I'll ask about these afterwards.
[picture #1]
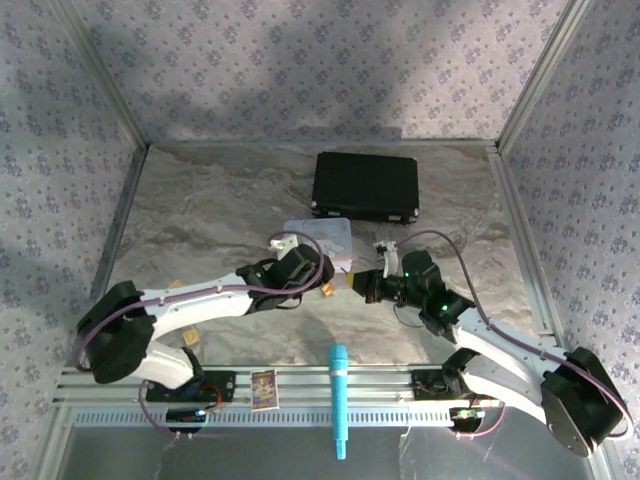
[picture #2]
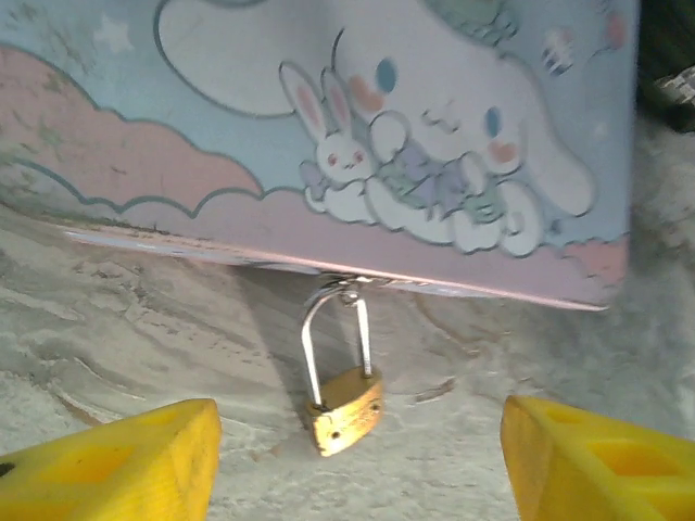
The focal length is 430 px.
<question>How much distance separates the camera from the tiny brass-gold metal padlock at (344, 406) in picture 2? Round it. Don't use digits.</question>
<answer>Fifteen centimetres.</answer>
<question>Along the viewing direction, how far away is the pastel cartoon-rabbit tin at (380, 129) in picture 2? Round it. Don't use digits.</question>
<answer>Ten centimetres.</answer>
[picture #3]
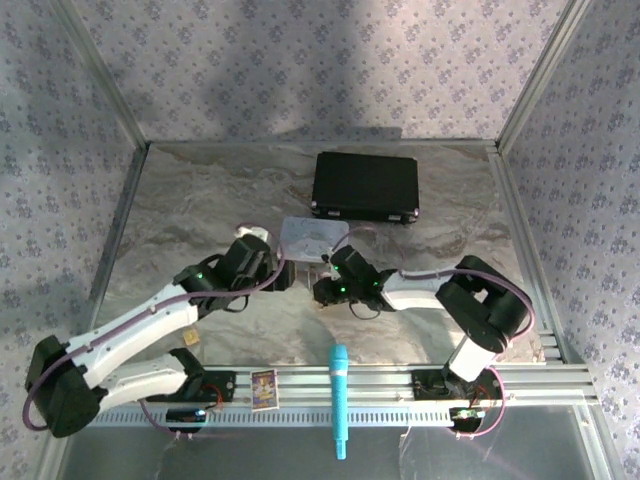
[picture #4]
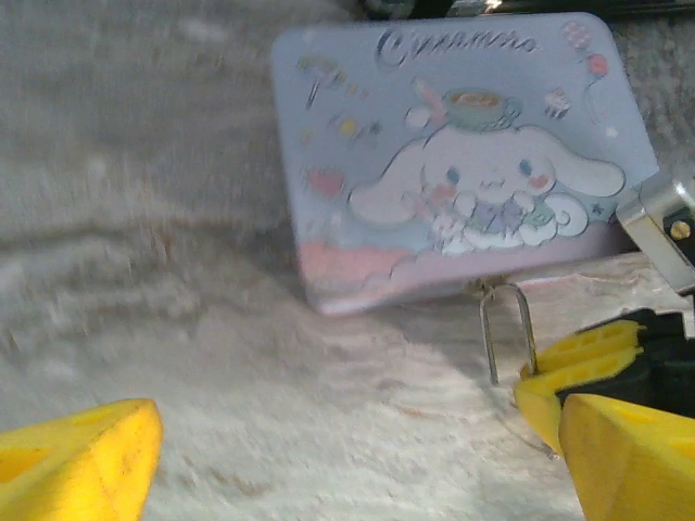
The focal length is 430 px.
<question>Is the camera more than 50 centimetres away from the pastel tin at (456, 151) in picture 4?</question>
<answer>No.</answer>
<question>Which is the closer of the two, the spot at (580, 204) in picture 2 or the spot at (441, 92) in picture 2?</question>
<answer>The spot at (441, 92) in picture 2.</answer>
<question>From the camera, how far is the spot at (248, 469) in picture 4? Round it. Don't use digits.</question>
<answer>Twenty-two centimetres.</answer>
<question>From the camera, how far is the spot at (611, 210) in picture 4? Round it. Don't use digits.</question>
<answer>Nineteen centimetres.</answer>
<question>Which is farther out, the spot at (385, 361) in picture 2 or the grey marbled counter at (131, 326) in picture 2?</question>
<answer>The spot at (385, 361) in picture 2.</answer>
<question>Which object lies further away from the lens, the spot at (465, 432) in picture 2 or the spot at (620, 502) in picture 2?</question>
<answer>The spot at (465, 432) in picture 2.</answer>
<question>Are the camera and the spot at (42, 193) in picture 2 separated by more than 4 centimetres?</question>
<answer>Yes.</answer>
